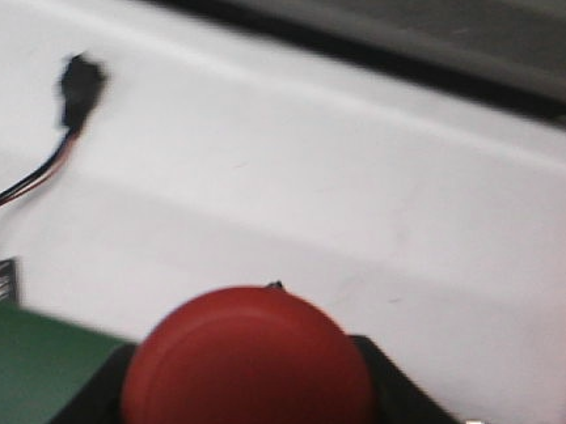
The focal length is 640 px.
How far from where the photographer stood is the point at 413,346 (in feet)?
1.062

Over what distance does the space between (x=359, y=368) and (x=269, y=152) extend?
0.263m

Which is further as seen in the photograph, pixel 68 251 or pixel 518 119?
pixel 518 119

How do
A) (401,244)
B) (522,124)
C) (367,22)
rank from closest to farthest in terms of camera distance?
(367,22) → (401,244) → (522,124)

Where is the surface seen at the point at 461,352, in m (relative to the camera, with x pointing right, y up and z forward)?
(0.087, -0.069, 0.324)

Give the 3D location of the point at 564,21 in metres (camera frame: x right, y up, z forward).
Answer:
(0.114, 0.078, 0.274)

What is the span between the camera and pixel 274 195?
34.2 cm

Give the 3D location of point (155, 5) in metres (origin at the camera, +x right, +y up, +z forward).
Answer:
(-0.073, 0.118, 0.367)

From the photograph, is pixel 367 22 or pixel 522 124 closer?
pixel 367 22

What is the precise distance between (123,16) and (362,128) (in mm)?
149

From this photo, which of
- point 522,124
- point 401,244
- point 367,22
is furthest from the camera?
point 522,124

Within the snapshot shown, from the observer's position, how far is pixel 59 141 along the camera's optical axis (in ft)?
1.106

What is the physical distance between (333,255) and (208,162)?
0.270 ft

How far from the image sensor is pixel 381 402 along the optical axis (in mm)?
92

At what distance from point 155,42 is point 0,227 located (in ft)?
0.432

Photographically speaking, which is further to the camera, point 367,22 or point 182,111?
point 182,111

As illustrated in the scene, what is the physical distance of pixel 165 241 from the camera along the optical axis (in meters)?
0.330

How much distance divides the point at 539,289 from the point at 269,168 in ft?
0.492

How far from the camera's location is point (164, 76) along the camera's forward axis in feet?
1.165

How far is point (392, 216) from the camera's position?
0.344 meters

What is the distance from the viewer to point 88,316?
313 mm

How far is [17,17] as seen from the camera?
358 millimetres
